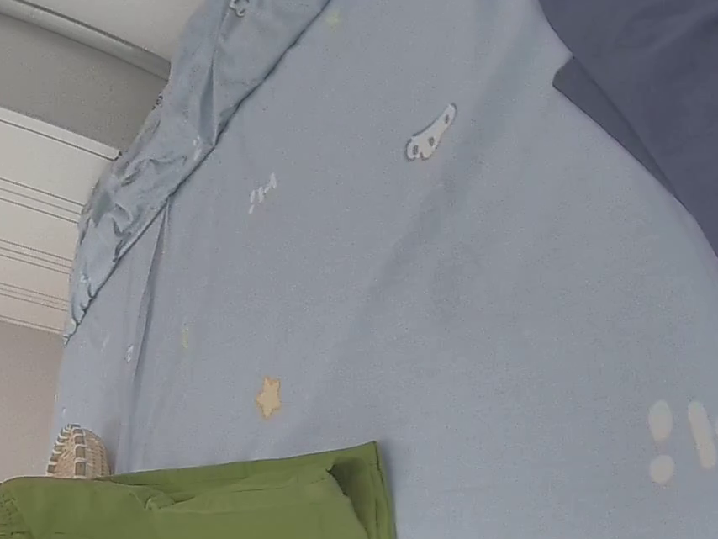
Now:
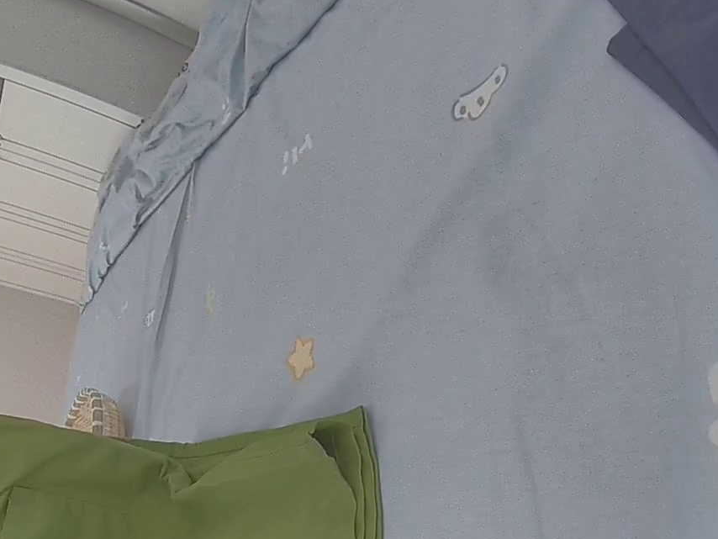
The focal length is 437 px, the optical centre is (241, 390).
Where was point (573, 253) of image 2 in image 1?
[520, 293]
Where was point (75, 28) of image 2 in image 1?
[52, 62]
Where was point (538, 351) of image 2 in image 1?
[487, 392]
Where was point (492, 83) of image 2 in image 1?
[442, 122]
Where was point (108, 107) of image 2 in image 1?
[87, 140]
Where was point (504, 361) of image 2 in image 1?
[456, 402]
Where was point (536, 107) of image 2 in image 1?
[485, 145]
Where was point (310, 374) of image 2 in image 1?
[278, 413]
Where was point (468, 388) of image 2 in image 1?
[422, 429]
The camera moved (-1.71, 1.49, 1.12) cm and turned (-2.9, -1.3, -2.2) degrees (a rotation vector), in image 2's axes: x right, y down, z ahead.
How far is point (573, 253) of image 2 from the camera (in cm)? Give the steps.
In image 1: (520, 293)
Lens distortion: too large to triangulate
Depth ≈ 18.1 cm
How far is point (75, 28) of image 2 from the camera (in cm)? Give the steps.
In image 1: (52, 62)
Lens distortion: too large to triangulate
Depth ≈ 118.4 cm
